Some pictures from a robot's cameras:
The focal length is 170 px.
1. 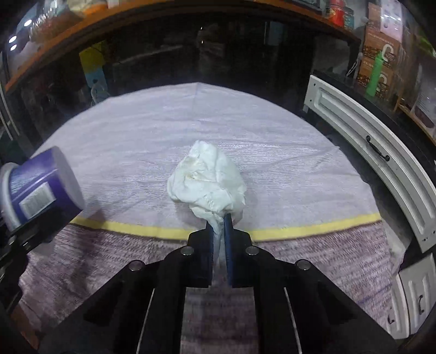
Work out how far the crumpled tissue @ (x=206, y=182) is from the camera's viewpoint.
131 mm.
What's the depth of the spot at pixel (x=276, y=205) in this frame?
Maybe 159 mm.
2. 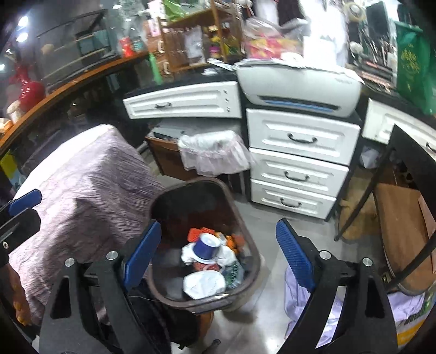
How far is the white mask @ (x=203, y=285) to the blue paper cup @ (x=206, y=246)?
Just about 116 mm.
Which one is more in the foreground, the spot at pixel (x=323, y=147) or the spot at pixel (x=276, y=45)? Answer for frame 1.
Pretty sure it's the spot at pixel (x=323, y=147).
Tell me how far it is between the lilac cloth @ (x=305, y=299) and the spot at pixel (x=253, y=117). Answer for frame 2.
Roughly 798 mm in a straight line.
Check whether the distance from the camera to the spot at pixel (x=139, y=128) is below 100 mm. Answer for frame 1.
No
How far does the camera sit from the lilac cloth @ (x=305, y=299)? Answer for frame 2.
499 mm or so.
